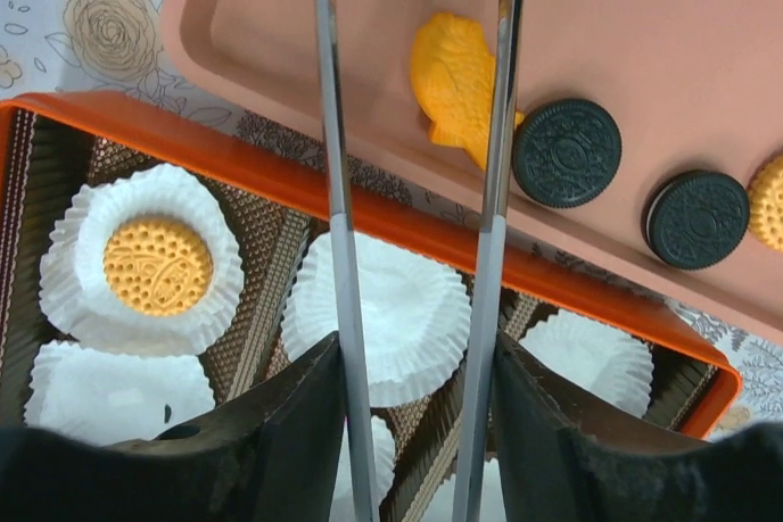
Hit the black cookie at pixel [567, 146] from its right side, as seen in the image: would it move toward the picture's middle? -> yes
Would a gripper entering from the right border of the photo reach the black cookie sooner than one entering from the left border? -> yes
